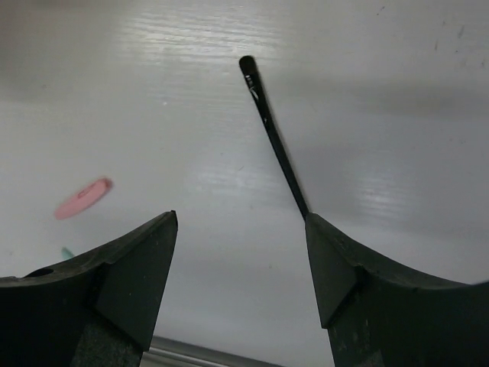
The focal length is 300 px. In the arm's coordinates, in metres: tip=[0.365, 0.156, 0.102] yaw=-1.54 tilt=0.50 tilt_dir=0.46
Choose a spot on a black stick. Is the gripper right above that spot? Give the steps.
Black stick: at (271, 130)
Going straight down, the gripper lands at: (270, 161)
Offset right in the picture ≈ 0.001 m
Offset up in the picture ≈ 0.024 m
Picture right, in the arm's axes = (cos(yaw), sin(yaw)) = (cos(-1.54), sin(-1.54)) = (0.031, -1.000)
Picture up, in the arm's axes = (-sin(yaw), cos(yaw)) = (1.000, 0.031)
Move = offset right × picture right + offset up × picture up = 0.001 × (0.031, -1.000) + 0.024 × (1.000, 0.031) = (0.024, 0.000) m
Target = tip + move = (0.365, 0.156) + (0.024, 0.000) = (0.389, 0.156) m
Distance to move = √(0.024² + 0.000²) = 0.024 m
Lined up (within 0.02 m)? 0.024 ≥ 0.02, so no
